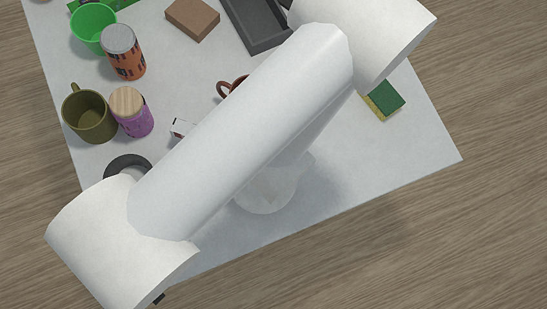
Between the sponge located at <384, 100> and the jar located at <131, 112>, how far is it? [m]
=> 0.514m
How far away from the viewer does the mug located at <88, 114> sit? [m]
=> 0.877m.
Which is nearer to us in this shot, the sponge located at <384, 100> or the spot at <448, 34>?
=> The sponge located at <384, 100> is closer.
Tell me the distance between the camera and the cup located at <91, 24>. [m]
=> Roughly 0.906m from the viewpoint.
Tell me the distance from the viewpoint to the jar located at <131, 112>. [m]
=> 0.764m, roughly.
Can you tell how far the spot at <51, 176> is from the camera? [m]
=> The spot at <51, 176> sits about 1.622m away.
